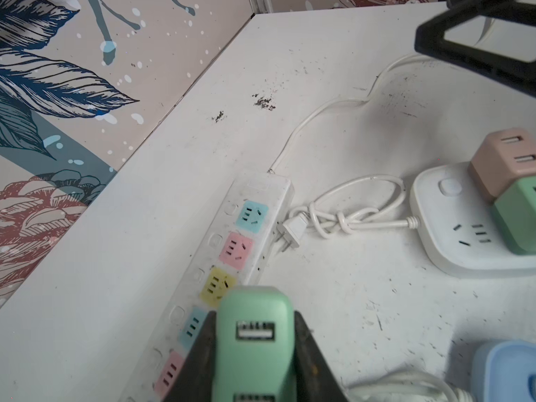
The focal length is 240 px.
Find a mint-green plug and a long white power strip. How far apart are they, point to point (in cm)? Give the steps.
Mint-green plug: pixel (255, 345), depth ≈ 7.2 cm
Long white power strip: pixel (248, 215), depth ≈ 29.0 cm
Offset in the image plane ≈ 1.4 cm
Depth offset = 29.0 - 7.2 = 21.8 cm
Total distance = √(offset in the image plane² + depth offset²) = √(1.4² + 21.8²) = 21.8 cm
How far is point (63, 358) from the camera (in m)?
0.31
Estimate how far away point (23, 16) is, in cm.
35.9
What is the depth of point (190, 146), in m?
0.45
